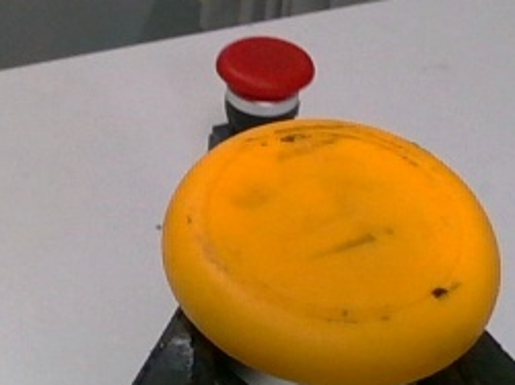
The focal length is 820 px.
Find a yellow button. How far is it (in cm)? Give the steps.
Pixel: (330, 250)
Endpoints: (165, 213), (497, 296)
Size in pixels = sqrt((497 - 165)^2 + (296 - 213)^2) = 342 px
Physical size ≈ 3.6 cm
Distance = focal length * physical size / size in pixels = 820 * 3.6 / 342 = 8.6 cm
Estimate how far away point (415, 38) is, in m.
0.51
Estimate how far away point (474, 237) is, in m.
0.09
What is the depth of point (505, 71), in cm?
49.0
